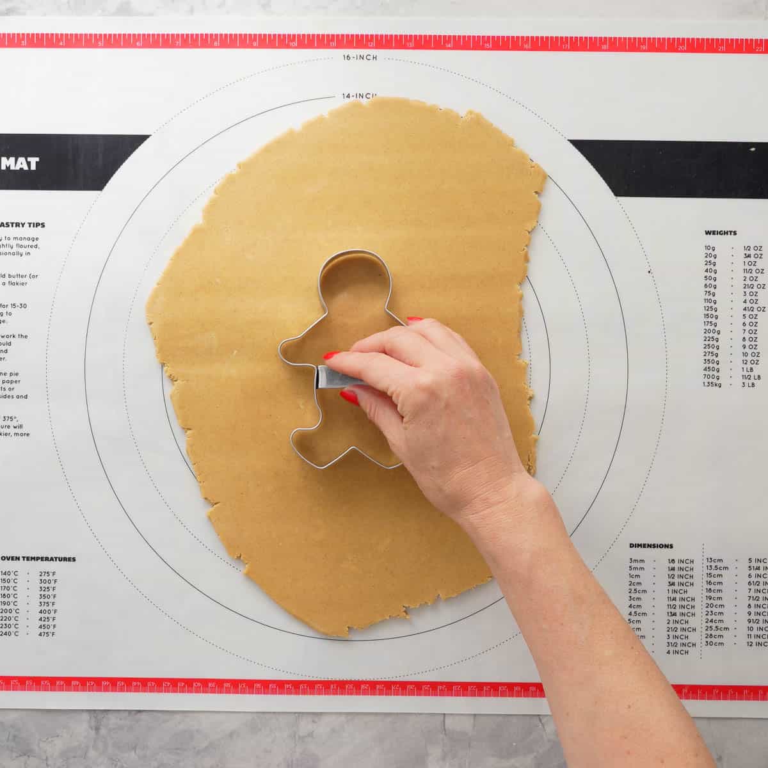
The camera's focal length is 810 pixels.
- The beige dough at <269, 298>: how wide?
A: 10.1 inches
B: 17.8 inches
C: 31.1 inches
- A
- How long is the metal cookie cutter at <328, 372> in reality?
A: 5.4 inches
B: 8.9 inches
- A
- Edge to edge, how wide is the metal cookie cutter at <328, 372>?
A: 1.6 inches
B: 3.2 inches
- B
